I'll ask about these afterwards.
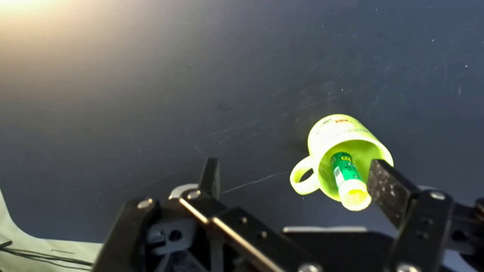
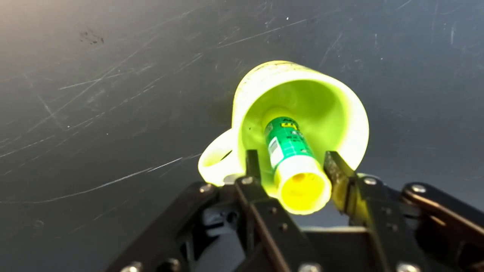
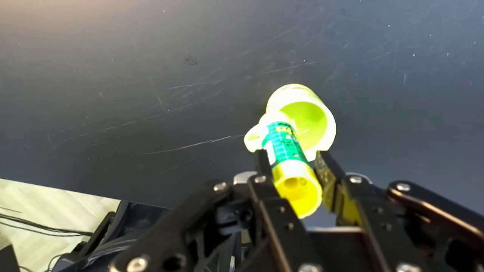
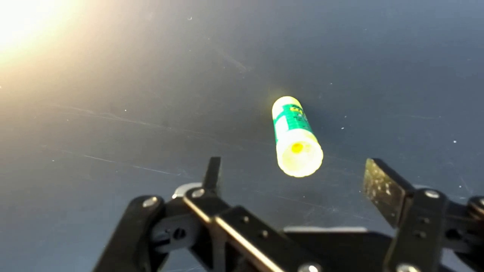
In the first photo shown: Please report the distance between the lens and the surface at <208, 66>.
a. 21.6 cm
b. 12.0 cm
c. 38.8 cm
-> c
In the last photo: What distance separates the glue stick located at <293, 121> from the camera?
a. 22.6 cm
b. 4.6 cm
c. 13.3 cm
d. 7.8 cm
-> a
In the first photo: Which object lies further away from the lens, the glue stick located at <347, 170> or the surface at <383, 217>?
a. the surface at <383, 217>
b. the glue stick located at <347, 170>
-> a
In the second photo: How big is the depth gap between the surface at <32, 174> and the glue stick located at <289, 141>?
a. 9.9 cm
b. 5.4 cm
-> a
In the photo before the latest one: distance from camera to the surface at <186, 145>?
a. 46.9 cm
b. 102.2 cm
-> a
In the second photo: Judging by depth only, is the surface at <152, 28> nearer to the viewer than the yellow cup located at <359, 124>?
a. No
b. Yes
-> a
